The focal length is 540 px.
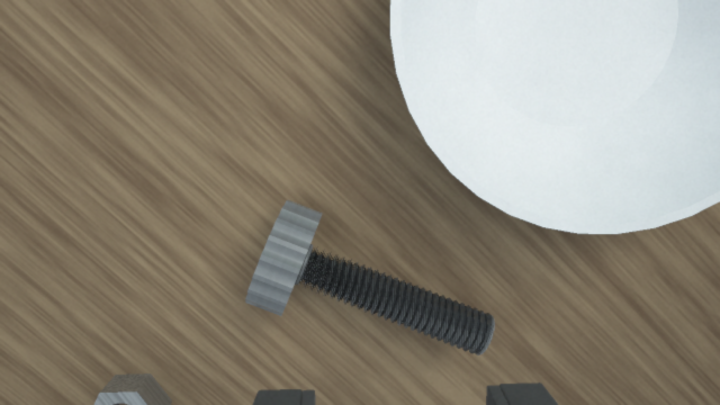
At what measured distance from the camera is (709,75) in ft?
0.585

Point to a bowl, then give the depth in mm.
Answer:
(569,105), 190 mm

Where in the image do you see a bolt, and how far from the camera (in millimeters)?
(358, 286), 184 millimeters

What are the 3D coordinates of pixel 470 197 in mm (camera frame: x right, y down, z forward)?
(42, -2, 202)

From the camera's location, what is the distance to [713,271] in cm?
20.6

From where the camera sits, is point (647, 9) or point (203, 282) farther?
point (203, 282)

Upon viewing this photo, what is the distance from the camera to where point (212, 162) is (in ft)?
0.660

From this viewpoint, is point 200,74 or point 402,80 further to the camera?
point 200,74

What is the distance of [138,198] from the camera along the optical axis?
205mm

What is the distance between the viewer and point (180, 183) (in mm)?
203

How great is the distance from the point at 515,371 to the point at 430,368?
1.36 inches

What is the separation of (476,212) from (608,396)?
0.096 meters

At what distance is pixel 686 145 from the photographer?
177 mm

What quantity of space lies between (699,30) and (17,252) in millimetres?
262

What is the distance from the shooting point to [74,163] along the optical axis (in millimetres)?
202

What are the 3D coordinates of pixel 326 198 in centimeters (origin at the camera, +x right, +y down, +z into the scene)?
(-1.3, -0.1, 20.3)

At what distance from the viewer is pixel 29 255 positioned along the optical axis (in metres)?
0.211

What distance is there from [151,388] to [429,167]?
142 millimetres

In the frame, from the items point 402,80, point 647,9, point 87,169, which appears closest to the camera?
point 402,80
